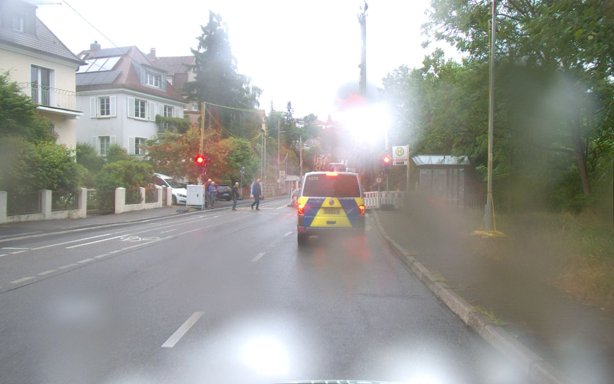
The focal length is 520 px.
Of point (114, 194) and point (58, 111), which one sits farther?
point (58, 111)

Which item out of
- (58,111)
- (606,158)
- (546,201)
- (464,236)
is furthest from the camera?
(58,111)

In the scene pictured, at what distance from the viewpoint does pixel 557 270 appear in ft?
25.6

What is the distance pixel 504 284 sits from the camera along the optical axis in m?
7.43

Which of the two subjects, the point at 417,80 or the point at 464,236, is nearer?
the point at 464,236

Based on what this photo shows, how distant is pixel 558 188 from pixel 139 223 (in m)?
16.9

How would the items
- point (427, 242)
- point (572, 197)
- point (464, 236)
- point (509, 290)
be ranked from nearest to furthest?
point (509, 290) → point (464, 236) → point (427, 242) → point (572, 197)

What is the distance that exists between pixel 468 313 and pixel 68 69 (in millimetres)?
30483

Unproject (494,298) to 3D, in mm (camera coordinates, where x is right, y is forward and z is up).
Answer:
(2291, 6472, -1311)

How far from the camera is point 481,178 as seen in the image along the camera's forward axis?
29246mm

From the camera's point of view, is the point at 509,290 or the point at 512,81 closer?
the point at 509,290

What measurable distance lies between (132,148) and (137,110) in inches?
202

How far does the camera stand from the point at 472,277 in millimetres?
8064

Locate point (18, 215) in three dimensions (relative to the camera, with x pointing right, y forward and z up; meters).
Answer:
(-9.62, 16.94, -0.83)

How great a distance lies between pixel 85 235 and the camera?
47.7 feet

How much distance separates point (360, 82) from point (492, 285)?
194 feet

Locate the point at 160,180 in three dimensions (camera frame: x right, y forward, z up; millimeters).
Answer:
(-8552, 29140, 444)

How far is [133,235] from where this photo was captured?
47.6 ft

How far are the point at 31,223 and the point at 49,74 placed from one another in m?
15.7

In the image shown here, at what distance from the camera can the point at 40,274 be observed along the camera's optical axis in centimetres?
826

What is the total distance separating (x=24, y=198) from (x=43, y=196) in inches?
23.9

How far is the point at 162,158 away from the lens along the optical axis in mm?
36148

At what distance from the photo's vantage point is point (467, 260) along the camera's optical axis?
9663 millimetres
